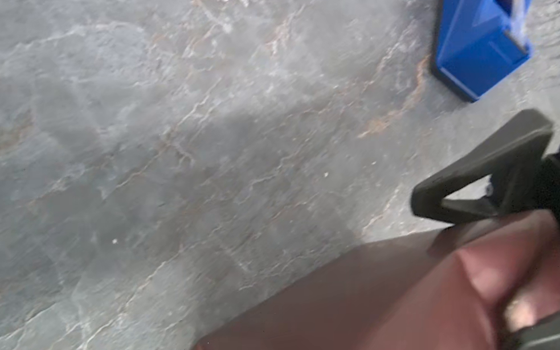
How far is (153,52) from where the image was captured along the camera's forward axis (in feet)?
0.784

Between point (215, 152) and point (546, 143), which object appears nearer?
point (546, 143)

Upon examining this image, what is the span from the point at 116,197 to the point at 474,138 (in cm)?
31.6

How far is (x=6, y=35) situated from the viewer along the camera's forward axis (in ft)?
0.687

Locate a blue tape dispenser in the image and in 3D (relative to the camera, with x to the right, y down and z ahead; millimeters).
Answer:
(485,13), at (173, -125, 324)

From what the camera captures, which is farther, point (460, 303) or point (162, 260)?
point (162, 260)

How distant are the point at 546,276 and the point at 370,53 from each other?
227mm

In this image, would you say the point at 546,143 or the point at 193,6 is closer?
the point at 546,143

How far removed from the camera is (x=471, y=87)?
351 mm

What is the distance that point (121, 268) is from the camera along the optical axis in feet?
0.650

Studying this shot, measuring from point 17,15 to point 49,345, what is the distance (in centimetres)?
14.7

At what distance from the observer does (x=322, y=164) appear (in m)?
0.271

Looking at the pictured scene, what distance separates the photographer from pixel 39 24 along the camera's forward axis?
8.55 inches

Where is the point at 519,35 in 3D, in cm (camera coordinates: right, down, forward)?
(19.6, -10.5, 30.9)

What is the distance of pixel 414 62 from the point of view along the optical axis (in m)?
0.346

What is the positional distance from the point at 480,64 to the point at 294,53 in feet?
0.557

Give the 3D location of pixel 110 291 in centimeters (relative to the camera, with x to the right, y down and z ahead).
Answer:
(-8.2, 5.5, 19.3)

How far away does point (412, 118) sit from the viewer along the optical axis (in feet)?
1.073
